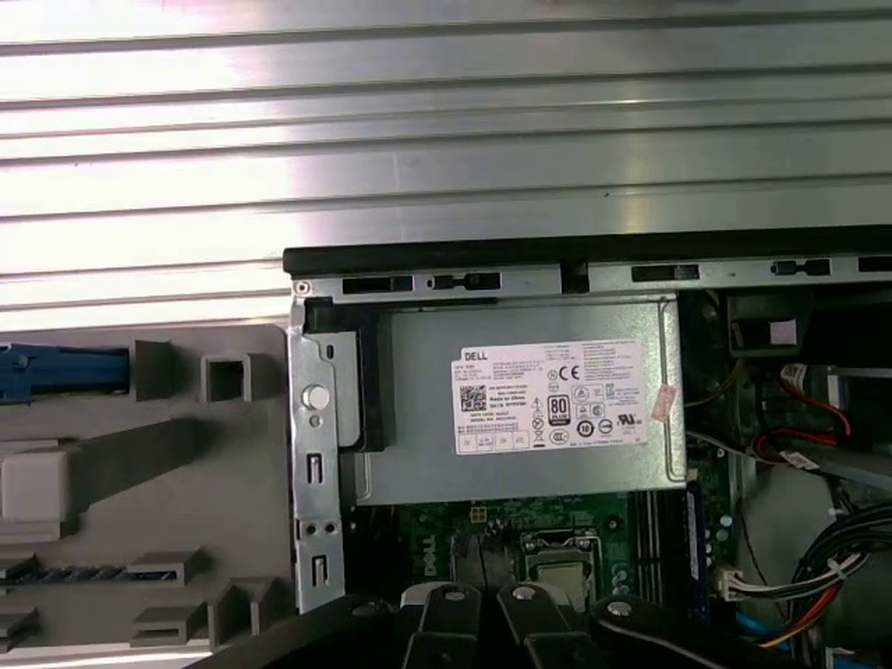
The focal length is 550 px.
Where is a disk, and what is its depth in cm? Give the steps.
Position in the image: (63, 368)
Edges: (65, 347), (65, 393)
Size in pixels = 393 − 347 = 46 px
Physical size ≈ 2.4 cm
Distance = focal length × physical size ÷ size in pixels = 550 × 2.4 ÷ 46 = 28.7 cm
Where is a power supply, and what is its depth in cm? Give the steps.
Position in the image: (516, 404)
Edges: (387, 405), (660, 389)
Size in pixels = √((660 − 387)² + (405 − 389)²) = 273 px
Physical size ≈ 11.0 cm
Distance = focal length × physical size ÷ size in pixels = 550 × 11.0 ÷ 273 = 22.2 cm
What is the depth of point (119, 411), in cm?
36.6
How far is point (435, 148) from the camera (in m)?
0.382
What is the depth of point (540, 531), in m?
0.357
